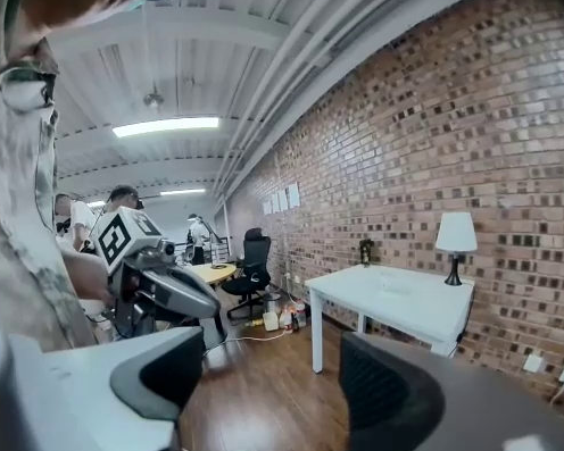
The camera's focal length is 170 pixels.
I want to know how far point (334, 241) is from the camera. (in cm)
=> roughly 165.1 cm
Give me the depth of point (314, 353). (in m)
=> roughly 1.065 m
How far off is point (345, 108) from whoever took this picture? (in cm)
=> roughly 135.7 cm
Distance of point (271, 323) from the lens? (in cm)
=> roughly 173.2 cm
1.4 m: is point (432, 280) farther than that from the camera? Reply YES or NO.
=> NO
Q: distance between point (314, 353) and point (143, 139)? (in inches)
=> roughly 155.6 in
